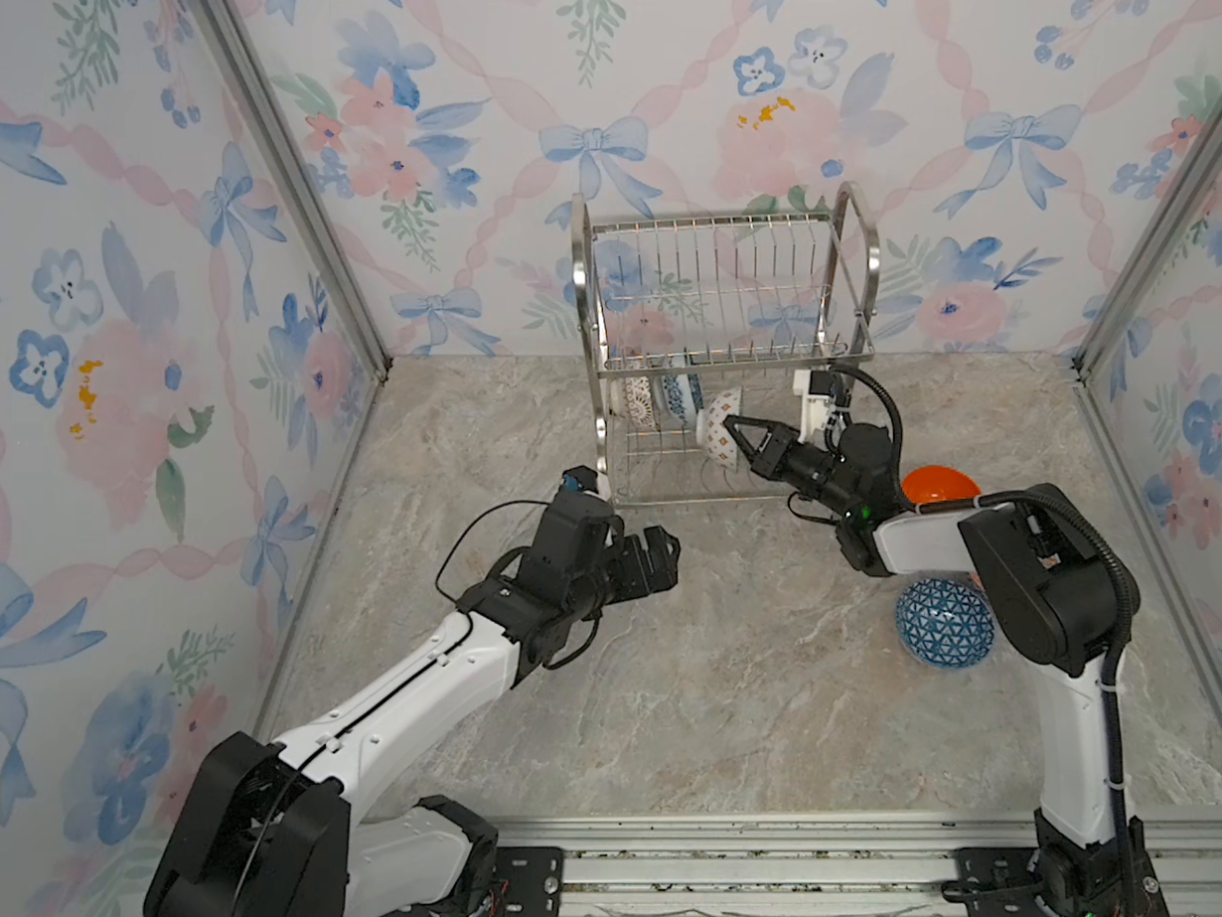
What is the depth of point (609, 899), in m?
0.755
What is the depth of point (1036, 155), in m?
0.982
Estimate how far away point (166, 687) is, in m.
0.762
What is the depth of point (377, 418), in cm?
118.2
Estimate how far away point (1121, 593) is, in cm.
53.9
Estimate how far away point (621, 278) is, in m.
1.137
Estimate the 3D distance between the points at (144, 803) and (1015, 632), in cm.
84.0
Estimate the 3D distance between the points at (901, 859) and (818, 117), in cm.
87.0
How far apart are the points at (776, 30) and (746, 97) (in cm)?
8.5
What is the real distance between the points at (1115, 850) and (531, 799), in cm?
57.1
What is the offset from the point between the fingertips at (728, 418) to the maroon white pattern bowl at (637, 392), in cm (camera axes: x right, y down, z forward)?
-12.1, -3.6, 5.8
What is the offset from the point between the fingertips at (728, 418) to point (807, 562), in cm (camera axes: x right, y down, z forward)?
10.8, 19.2, 5.0
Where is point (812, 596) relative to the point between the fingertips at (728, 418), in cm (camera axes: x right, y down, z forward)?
10.9, 23.1, 1.9
